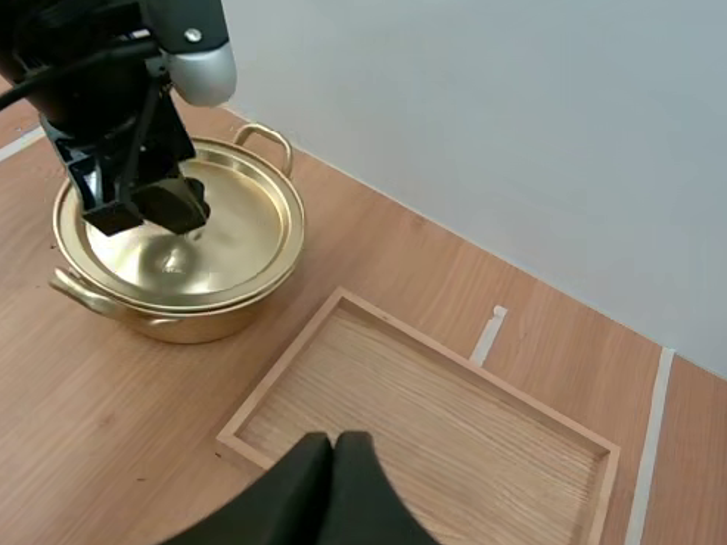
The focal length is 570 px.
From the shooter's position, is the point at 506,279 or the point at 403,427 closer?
the point at 403,427

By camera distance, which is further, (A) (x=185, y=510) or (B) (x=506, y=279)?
(B) (x=506, y=279)

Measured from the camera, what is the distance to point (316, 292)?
1.616 ft

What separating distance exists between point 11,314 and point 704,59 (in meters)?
0.511

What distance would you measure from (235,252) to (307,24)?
22.3 cm

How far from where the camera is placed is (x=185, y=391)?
414mm

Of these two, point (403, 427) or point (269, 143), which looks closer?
point (403, 427)

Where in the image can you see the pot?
[149, 318]

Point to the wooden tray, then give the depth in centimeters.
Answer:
[297, 370], 43.2 centimeters

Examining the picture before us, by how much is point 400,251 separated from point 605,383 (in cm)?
22.2

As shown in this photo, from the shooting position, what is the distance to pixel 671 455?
0.455 m

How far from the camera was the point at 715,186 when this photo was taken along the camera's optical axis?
413 mm

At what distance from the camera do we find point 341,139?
0.567 meters

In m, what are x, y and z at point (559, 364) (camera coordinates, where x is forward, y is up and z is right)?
(0.494, -0.082, 0.174)

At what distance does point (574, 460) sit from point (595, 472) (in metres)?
0.018

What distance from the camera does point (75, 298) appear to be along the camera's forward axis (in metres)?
0.344

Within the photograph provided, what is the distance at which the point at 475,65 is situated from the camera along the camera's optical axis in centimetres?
45.0

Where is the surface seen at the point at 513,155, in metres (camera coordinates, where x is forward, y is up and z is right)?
(0.483, 0.099, 0.128)

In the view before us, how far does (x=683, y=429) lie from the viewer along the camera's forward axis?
0.473m
